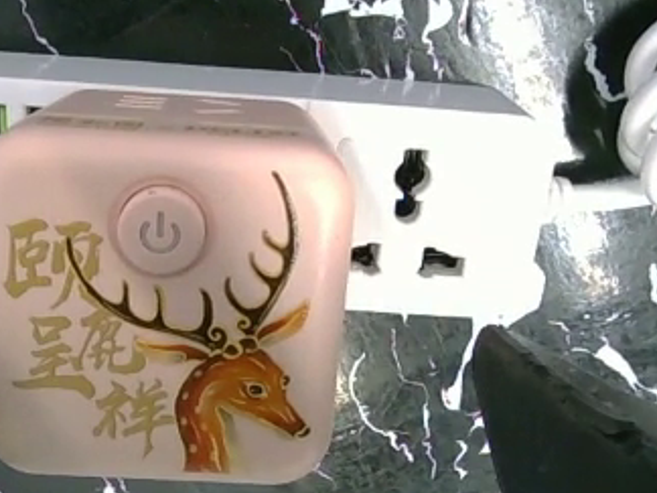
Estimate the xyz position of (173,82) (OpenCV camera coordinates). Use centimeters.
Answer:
(-3.4, -3.6, 17.0)

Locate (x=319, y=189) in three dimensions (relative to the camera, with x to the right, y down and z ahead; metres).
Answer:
(-0.002, -0.008, 0.114)

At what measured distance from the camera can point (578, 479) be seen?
4.26 inches

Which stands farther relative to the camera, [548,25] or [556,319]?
[556,319]

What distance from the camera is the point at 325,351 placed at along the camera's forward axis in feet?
0.404

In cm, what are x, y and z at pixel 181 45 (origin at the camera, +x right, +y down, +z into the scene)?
(-3.6, -4.9, 19.0)

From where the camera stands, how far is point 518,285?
188 millimetres

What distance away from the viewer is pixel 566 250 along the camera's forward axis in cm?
21.9

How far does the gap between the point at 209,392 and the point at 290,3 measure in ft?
0.347

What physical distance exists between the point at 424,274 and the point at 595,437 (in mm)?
85

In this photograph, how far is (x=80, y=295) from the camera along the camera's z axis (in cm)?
11.4

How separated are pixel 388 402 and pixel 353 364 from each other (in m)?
0.017

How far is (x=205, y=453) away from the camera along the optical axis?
0.124m

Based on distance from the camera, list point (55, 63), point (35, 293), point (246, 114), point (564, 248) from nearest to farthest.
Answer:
point (35, 293) → point (246, 114) → point (55, 63) → point (564, 248)

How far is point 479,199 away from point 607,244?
0.059 metres

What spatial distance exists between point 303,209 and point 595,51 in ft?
0.387

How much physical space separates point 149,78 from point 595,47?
109mm

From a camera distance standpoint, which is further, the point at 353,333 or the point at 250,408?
the point at 353,333

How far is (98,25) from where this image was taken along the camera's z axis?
18.6 cm

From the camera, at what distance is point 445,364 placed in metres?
0.229

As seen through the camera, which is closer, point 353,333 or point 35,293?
point 35,293

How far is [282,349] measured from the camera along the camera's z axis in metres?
0.120

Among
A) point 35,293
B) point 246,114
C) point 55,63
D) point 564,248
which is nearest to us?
point 35,293
